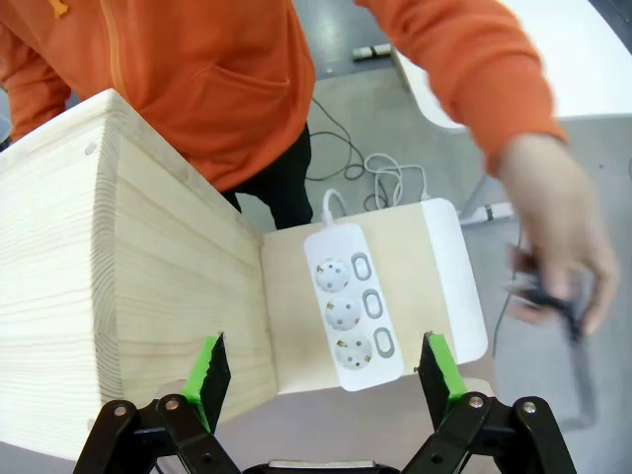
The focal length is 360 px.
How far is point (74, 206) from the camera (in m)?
0.153
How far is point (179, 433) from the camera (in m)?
0.077
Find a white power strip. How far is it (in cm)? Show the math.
Pixel: (356, 320)
Opposite edges: (327, 226), (375, 384)
Apparent size = sqrt((375 - 327)^2 + (384 - 226)^2) = 165 px
True size: about 17.7 cm
Depth = focal length * true size / apparent size = 360 * 17.7 / 165 = 38.6 cm
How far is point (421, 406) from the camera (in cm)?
40.8
